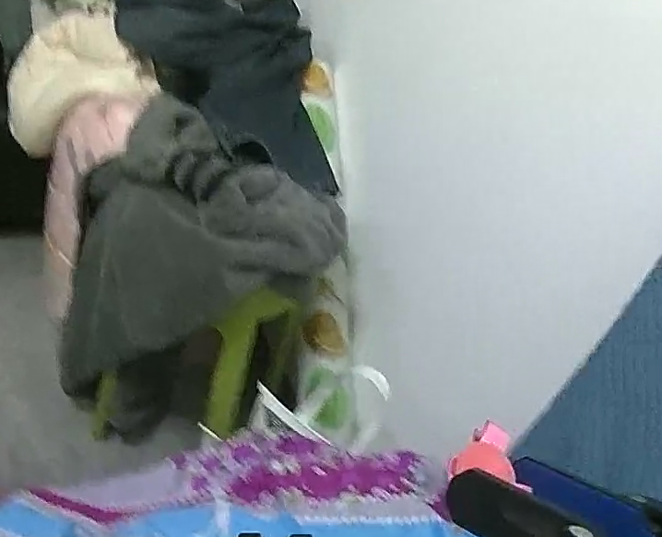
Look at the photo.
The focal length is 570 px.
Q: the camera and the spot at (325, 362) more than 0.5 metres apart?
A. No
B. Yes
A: B.
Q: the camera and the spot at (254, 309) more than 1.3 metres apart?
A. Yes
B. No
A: B.
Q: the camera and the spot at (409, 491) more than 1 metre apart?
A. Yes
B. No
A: B.
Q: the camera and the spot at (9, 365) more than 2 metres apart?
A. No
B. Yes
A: A.
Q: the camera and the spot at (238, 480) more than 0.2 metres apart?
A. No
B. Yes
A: B.
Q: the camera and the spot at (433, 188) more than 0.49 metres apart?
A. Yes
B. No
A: A.
